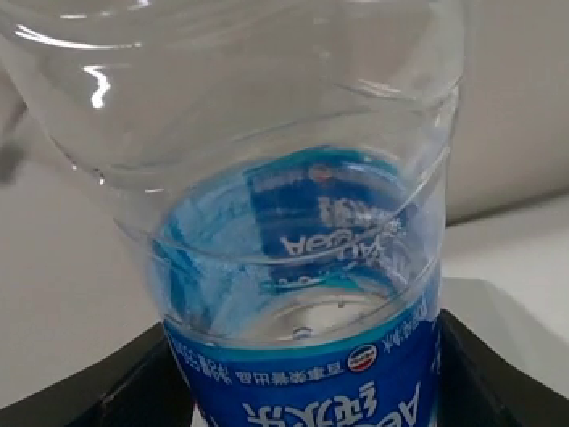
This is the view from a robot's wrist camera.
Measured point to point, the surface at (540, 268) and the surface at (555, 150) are 14.0 centimetres apart.
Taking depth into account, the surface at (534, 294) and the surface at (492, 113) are 22.2 centimetres apart.
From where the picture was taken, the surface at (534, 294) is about 71.5 centimetres away.
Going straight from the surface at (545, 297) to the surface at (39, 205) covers 71.3 centimetres.
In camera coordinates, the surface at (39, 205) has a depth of 95.6 centimetres.
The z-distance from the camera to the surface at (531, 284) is 72.5 centimetres.
